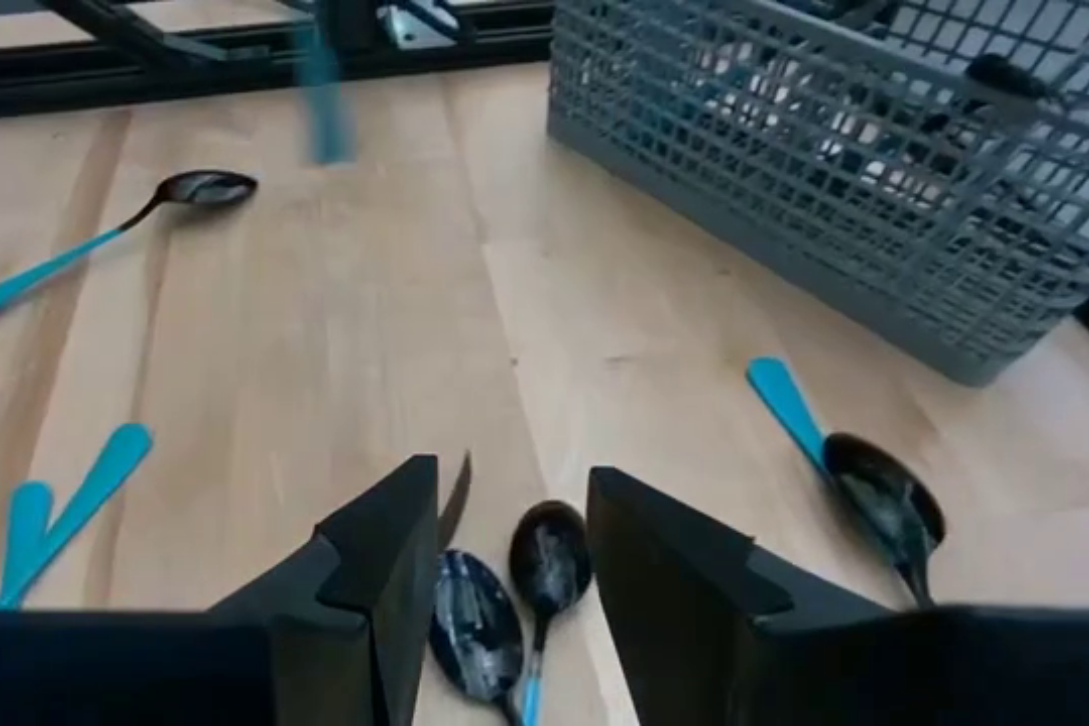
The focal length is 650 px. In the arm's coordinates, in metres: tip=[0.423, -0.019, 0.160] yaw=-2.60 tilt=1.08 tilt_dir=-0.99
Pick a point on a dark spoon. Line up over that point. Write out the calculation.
Dark spoon: at (886, 495)
Going straight down, the gripper lands at: (522, 722)
Error right in the picture ≈ 0.157 m
Error up in the picture ≈ 0.081 m
Picture right, in the arm's axes = (cos(yaw), sin(yaw)) = (cos(-2.60), sin(-2.60)) = (-0.857, -0.516)
Picture up, in the arm's axes = (-sin(yaw), cos(yaw)) = (0.516, -0.857)
Move = error right × picture right + error up × picture up = 0.157 × (-0.857, -0.516) + 0.081 × (0.516, -0.857) = (-0.093, -0.150) m
Goal = tip + move = (0.423, -0.019) + (-0.093, -0.150) = (0.330, -0.169) m
Length of the move = √((-0.093)² + (-0.150)²) = 0.176 m
Lined up already (within 0.02 m)? 0.176 ≥ 0.02, so no
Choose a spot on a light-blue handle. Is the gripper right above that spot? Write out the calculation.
Light-blue handle: at (769, 376)
Going straight down, the gripper lands at: (522, 722)
Error right in the picture ≈ 0.133 m
Error up in the picture ≈ 0.152 m
Picture right, in the arm's axes = (cos(yaw), sin(yaw)) = (cos(-2.60), sin(-2.60)) = (-0.857, -0.516)
Picture up, in the arm's axes = (-sin(yaw), cos(yaw)) = (0.516, -0.857)
Move = error right × picture right + error up × picture up = 0.133 × (-0.857, -0.516) + 0.152 × (0.516, -0.857) = (-0.036, -0.199) m
Goal = tip + move = (0.423, -0.019) + (-0.036, -0.199) = (0.387, -0.218) m
Length of the move = √((-0.036)² + (-0.199)²) = 0.202 m
Lined up (within 0.02 m)? 0.202 ≥ 0.02, so no
